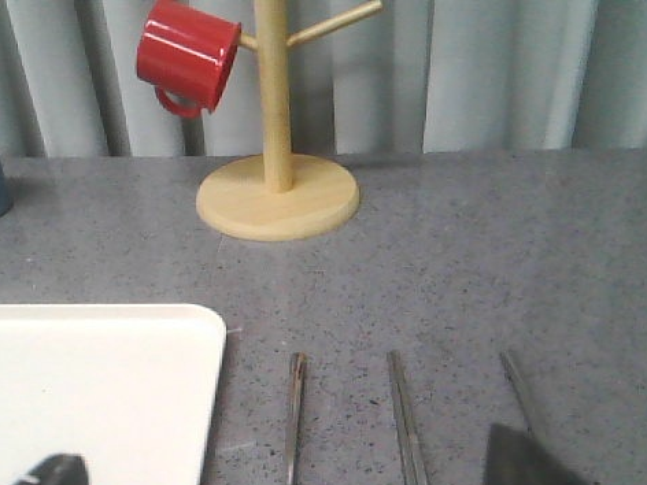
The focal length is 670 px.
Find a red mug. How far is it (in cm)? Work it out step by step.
Pixel: (187, 51)
Endpoints: (139, 44), (228, 76)
Size in the image = √((228 - 139)² + (76 - 44)²) = 95 px
True size ≈ 7.1 cm
Depth = focal length · true size / size in the image = 670 · 7.1 / 95 = 50.1 cm
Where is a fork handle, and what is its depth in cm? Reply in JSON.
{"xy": [299, 359], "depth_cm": 44.2}
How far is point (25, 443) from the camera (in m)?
0.394
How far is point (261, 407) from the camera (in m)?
0.411
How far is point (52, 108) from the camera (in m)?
0.687
